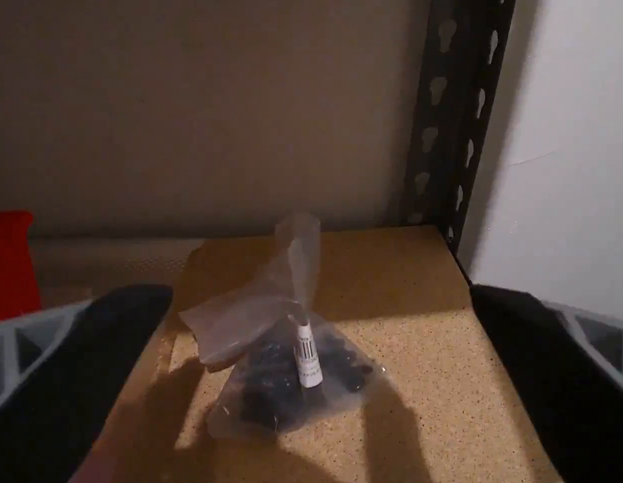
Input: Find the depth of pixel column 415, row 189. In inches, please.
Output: 14.5 inches
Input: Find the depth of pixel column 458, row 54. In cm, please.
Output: 29.9 centimeters
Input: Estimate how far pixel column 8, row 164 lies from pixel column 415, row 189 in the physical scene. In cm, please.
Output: 29.9 centimeters
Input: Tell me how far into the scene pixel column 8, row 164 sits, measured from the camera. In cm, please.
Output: 32.8 centimeters
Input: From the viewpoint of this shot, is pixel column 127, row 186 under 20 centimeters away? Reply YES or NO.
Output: NO
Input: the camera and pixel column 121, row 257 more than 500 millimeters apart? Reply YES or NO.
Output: NO
